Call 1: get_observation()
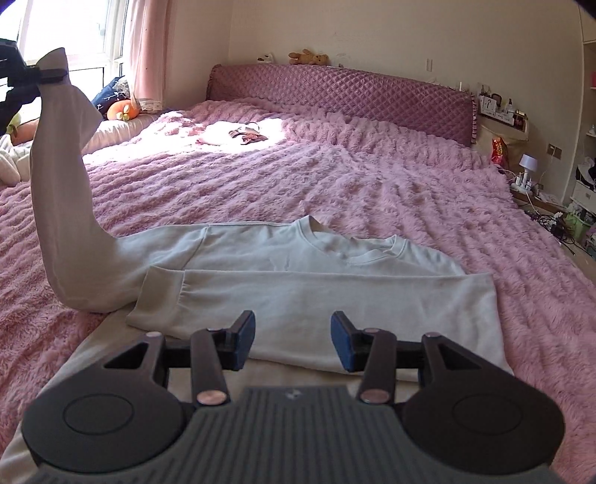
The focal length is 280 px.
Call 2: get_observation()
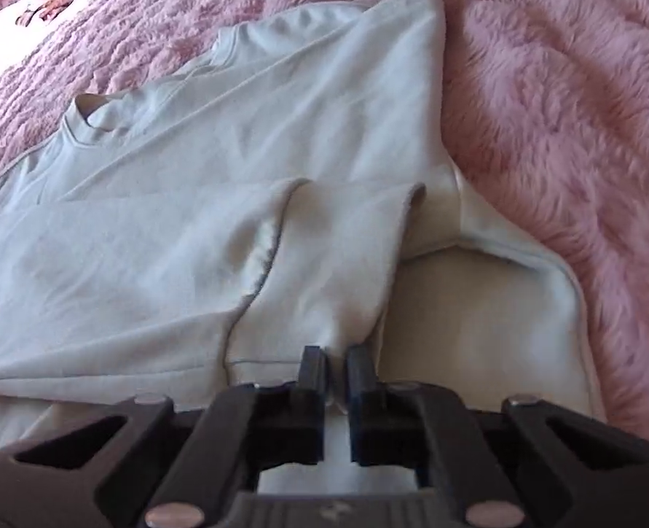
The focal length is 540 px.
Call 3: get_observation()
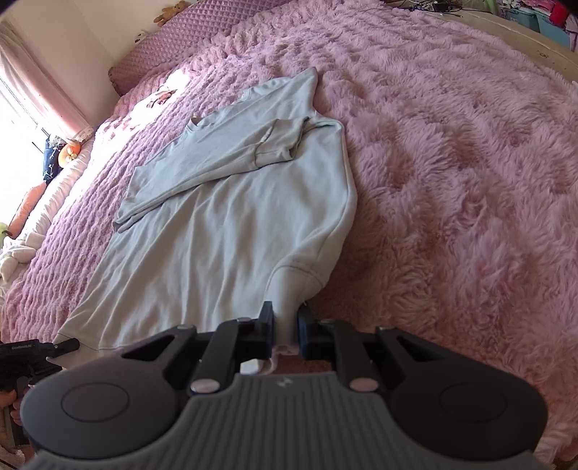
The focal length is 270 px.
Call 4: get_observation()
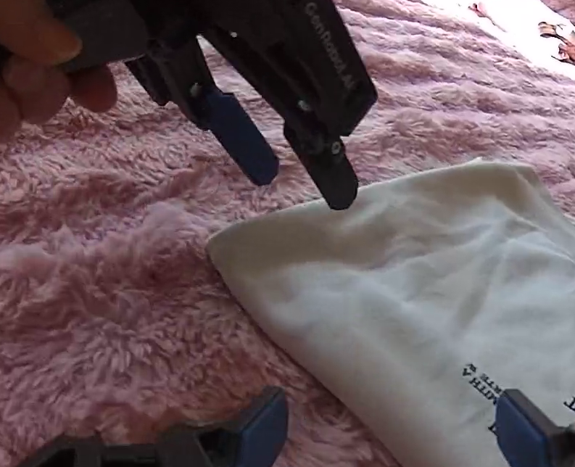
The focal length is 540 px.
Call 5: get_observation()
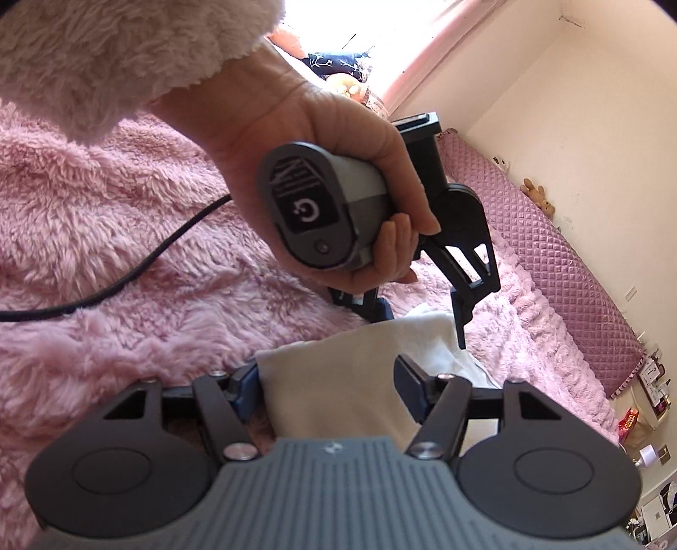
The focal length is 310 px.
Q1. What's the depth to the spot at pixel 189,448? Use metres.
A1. 0.055

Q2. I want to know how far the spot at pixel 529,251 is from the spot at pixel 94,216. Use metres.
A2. 1.983

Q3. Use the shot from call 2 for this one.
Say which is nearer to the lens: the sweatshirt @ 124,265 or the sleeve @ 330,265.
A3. sleeve

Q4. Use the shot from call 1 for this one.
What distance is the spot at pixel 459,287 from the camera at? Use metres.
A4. 0.362

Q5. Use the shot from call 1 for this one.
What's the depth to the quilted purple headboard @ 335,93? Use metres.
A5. 1.723

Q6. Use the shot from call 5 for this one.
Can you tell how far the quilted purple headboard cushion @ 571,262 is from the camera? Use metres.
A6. 1.503

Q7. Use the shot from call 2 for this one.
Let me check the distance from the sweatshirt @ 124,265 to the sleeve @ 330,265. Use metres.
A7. 0.140

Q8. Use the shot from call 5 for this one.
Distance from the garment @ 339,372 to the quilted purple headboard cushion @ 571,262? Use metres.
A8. 1.965

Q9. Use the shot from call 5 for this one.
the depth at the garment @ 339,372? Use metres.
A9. 0.145

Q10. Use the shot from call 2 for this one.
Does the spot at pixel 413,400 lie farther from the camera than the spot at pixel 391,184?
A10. No.

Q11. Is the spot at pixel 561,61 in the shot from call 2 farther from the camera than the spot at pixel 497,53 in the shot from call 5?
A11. No.

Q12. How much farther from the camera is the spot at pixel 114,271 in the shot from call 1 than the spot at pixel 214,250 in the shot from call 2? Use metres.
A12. 0.091

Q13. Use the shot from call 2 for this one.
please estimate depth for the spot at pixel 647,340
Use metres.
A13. 0.136

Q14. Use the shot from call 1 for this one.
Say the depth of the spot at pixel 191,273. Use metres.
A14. 0.350

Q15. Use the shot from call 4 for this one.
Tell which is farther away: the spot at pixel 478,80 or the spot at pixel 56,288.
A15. spot at pixel 478,80

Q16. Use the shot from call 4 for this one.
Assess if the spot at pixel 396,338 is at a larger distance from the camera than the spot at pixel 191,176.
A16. No.

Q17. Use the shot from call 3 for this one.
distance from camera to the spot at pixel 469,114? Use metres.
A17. 0.207

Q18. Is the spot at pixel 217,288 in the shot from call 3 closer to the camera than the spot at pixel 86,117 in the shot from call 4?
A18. Yes.

